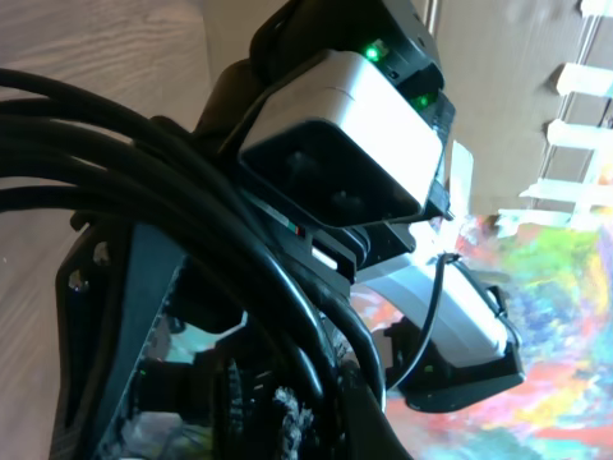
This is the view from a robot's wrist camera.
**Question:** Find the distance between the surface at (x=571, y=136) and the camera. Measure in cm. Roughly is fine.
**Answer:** 92 centimeters, roughly.

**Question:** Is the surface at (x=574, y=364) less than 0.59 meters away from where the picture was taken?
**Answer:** no

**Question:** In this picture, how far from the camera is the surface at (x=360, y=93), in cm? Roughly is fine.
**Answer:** About 10 centimeters from the camera.

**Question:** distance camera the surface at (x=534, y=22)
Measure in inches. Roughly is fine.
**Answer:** That's 31 inches.

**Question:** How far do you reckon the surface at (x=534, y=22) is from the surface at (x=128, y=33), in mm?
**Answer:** approx 741 millimeters

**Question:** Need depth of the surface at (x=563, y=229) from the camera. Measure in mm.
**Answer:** Somewhere near 1067 millimeters.

